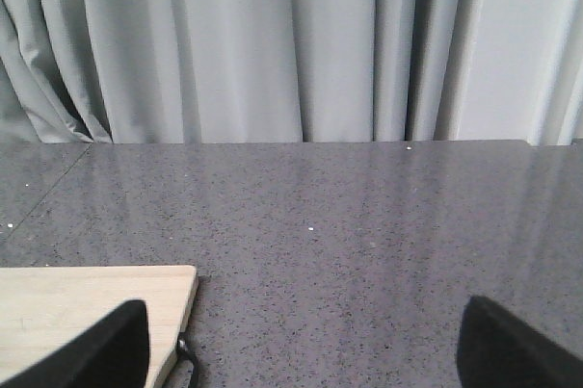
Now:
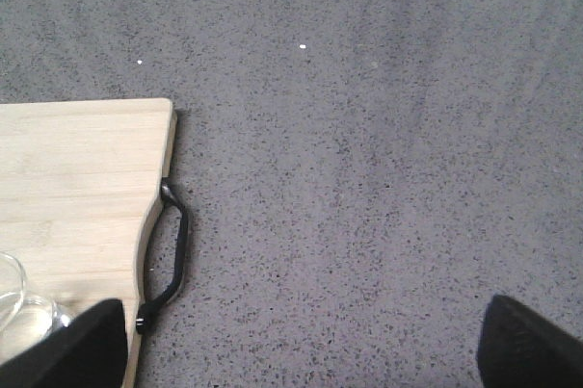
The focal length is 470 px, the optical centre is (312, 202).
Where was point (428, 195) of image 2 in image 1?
[425, 357]
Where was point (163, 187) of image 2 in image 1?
[179, 341]
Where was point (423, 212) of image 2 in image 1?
[421, 372]
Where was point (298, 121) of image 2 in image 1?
[305, 288]
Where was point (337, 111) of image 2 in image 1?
[340, 280]
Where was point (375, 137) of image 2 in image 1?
[374, 303]
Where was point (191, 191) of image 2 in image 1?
[204, 346]
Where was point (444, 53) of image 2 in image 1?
[433, 237]
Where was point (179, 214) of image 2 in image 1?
[191, 367]
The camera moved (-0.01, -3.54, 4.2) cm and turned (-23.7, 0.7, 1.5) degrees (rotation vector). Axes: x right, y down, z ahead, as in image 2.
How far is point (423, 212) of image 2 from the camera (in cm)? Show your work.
Same point in image 1: (421, 372)
Lens distortion: small
Without the rotation = (421, 372) rotated by (23.7, -0.7, -1.5) degrees = (411, 168)
Disparity in y = 168 - 212 = -44 px
Pixels from centre = 168 - 202 = -34 px
Depth = (focal length * move down - pixels from centre * move ahead) / disparity = (470 * (-3.54) - (-34) * 4.2) / (-44) = (-1663.8 - (-142.8)) / (-44) = -1521 / (-44) = 34.6 cm
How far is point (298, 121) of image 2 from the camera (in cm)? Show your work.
Same point in image 1: (305, 288)
Lens distortion: small
Without the rotation = (305, 288) rotated by (23.7, -0.7, -1.5) degrees = (299, 91)
Disparity in y = 91 - 121 = -30 px
Pixels from centre = 91 - 202 = -111 px
Depth = (focal length * move down - pixels from centre * move ahead) / disparity = (470 * (-3.54) - (-111) * 4.2) / (-30) = (-1663.8 - (-466.2)) / (-30) = -1197.6 / (-30) = 39.9 cm
